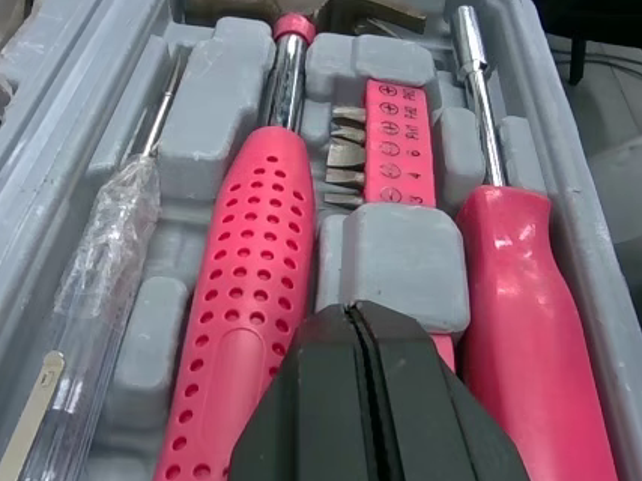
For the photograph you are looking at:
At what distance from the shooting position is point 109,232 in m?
0.109

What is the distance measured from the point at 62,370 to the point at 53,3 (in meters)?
0.120

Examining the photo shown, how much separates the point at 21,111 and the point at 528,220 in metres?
0.112

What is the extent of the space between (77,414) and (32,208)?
0.147 ft

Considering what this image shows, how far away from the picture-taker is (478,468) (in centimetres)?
5.9

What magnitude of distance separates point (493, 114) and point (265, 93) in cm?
6.3

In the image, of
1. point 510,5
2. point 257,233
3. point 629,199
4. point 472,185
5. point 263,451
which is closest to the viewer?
point 263,451

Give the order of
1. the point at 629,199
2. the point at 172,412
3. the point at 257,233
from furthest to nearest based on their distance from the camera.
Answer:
the point at 629,199 → the point at 257,233 → the point at 172,412

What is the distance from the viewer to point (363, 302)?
0.095 m

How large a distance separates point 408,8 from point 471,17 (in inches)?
0.77

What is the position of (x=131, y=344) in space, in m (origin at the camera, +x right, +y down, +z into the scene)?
(-0.031, 0.017, 0.095)

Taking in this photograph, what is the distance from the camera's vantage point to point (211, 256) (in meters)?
0.110

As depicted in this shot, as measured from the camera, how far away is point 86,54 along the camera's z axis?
147 millimetres

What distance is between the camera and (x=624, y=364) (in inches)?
4.14

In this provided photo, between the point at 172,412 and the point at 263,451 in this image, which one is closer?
the point at 263,451

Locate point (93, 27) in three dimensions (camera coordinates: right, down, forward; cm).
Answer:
(-6.1, -5.7, 15.8)

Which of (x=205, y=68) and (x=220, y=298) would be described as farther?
(x=205, y=68)

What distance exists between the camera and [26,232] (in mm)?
108

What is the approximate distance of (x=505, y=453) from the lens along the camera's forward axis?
0.062 meters

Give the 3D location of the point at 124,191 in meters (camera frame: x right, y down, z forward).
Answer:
(-0.039, -0.010, 0.117)

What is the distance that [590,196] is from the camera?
0.133 m

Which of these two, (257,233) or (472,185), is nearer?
(257,233)

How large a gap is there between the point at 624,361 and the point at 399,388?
0.061 metres
